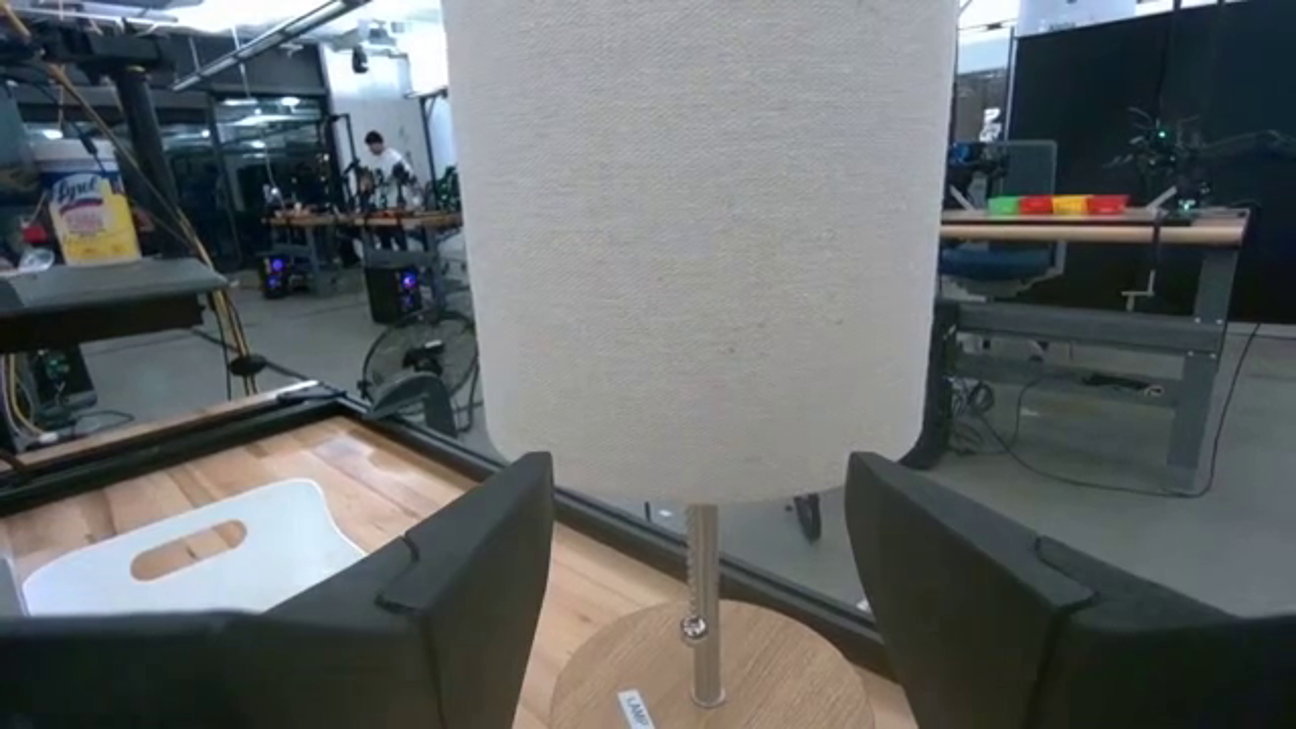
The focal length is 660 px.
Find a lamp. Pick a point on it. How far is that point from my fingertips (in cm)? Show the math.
Where the fingertips would meet: pixel (710, 479), depth ≈ 10.9 cm
Lamp: pixel (697, 241), depth ≈ 17.9 cm
Forward = object depth − fingertip depth = 17.9 − 10.9 = 7.0 cm
Right of the fingertips ≈ 0.3 cm
Down from the fingertips ≈ -5.3 cm
Straight-line distance = √(forward² + right² + down²) = √(7.0² + 0.3² + (-5.3)²) = 8.8 cm
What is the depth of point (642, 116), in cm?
17.1
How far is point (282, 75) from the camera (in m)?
4.538
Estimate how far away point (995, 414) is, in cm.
246.8
